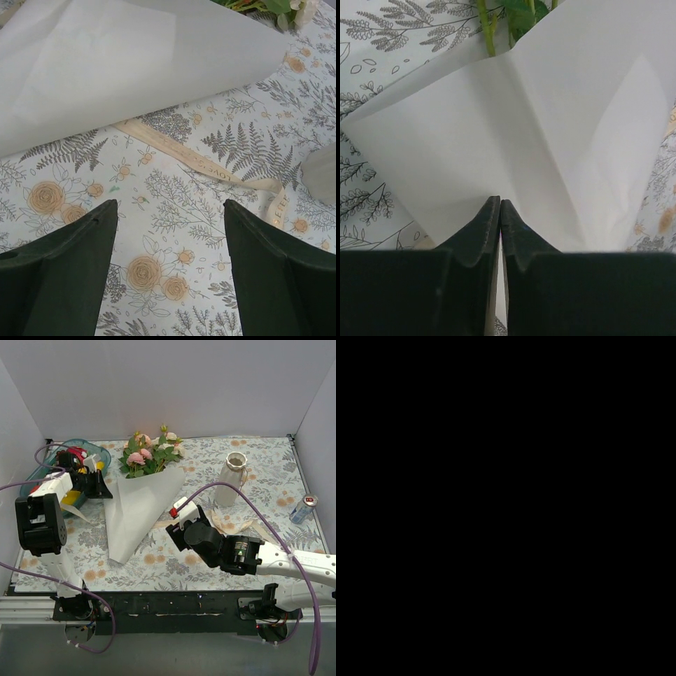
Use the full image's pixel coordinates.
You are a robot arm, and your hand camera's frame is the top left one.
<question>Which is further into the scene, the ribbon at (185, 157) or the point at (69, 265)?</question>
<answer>The ribbon at (185, 157).</answer>
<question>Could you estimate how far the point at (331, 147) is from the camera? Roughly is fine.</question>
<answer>Approx. 358 mm.</answer>
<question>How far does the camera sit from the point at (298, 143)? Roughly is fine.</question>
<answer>Approx. 420 mm.</answer>
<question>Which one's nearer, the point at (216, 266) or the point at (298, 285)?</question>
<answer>The point at (298, 285).</answer>
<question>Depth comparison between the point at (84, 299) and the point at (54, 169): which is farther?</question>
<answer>The point at (54, 169).</answer>
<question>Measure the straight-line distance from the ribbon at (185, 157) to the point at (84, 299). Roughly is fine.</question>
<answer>Approx. 292 mm.</answer>
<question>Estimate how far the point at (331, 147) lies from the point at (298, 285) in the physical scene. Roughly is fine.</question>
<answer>Approx. 355 mm.</answer>
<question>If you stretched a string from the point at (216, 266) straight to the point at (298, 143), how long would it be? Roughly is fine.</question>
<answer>Approx. 227 mm.</answer>
